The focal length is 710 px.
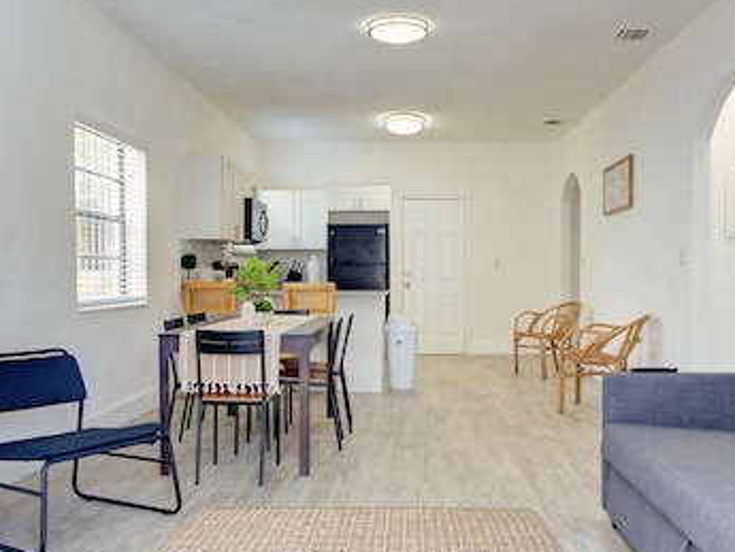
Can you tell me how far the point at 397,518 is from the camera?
305cm

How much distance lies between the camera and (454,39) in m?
5.09

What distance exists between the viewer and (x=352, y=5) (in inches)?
177

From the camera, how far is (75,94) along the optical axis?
448 centimetres

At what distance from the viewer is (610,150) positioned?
21.8 feet

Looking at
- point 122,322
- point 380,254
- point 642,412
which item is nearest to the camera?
point 642,412

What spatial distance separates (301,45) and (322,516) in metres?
3.51

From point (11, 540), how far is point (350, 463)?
171 centimetres

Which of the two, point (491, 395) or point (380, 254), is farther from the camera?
point (380, 254)

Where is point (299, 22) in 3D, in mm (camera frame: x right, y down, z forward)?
(-437, -1657, 4804)

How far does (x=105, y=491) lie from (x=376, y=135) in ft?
19.6

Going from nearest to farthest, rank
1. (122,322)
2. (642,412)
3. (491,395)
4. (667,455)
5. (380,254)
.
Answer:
(667,455), (642,412), (122,322), (491,395), (380,254)

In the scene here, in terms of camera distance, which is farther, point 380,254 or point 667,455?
point 380,254

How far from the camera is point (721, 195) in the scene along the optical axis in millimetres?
4884

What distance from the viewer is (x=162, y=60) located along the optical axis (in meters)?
5.80

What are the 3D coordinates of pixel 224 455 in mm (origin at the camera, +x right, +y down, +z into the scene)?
(-832, 1058, 4204)

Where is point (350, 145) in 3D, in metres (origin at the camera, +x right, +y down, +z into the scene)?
(-0.20, -1.63, 9.13)

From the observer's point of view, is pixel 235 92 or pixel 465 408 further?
pixel 235 92

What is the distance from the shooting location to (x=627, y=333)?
530 centimetres

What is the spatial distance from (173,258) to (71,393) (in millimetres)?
2881

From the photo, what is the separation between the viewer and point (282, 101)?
23.0 feet

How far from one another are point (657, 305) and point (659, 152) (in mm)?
1147

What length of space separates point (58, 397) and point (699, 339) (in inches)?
151
